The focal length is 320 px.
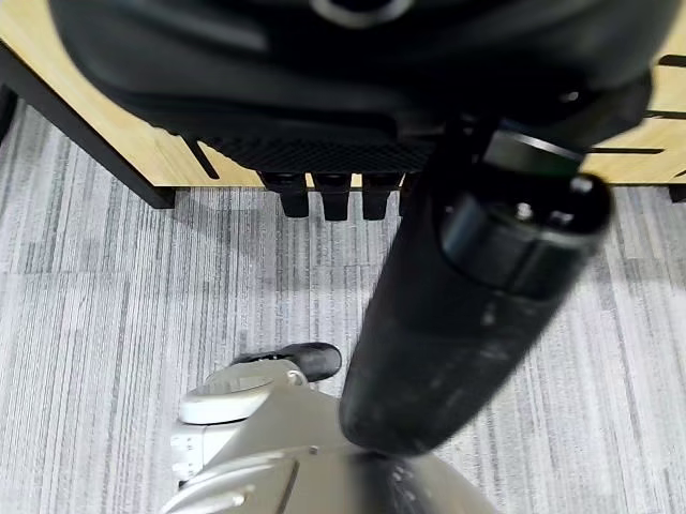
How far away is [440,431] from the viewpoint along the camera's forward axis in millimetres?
70

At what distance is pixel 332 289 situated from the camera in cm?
64.5

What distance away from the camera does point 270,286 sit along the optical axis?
2.104 feet

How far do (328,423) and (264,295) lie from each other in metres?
0.548

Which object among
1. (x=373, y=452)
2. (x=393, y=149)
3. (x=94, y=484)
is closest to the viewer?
(x=393, y=149)

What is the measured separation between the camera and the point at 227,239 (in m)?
0.658

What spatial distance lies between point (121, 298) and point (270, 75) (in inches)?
28.88

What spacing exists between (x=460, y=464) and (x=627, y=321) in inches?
18.05

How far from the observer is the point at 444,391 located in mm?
62

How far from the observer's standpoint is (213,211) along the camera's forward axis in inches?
26.37

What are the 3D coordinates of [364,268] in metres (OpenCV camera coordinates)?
(0.010, -0.006, 0.657)

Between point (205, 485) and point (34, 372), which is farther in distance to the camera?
point (34, 372)

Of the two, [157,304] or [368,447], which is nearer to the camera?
[368,447]

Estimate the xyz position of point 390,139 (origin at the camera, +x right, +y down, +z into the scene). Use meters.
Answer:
(0.006, -0.025, 0.061)

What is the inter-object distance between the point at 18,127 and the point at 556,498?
1.321 metres

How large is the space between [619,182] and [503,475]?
2.063 ft

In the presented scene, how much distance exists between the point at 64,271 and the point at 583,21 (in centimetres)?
84.3

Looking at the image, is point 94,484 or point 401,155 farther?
point 94,484

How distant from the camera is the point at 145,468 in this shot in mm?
566

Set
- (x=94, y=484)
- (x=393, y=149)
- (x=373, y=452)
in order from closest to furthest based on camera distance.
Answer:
(x=393, y=149), (x=373, y=452), (x=94, y=484)

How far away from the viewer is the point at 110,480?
55.9cm

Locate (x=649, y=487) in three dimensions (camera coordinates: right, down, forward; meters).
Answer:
(0.555, 0.416, 0.619)

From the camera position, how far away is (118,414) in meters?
0.582
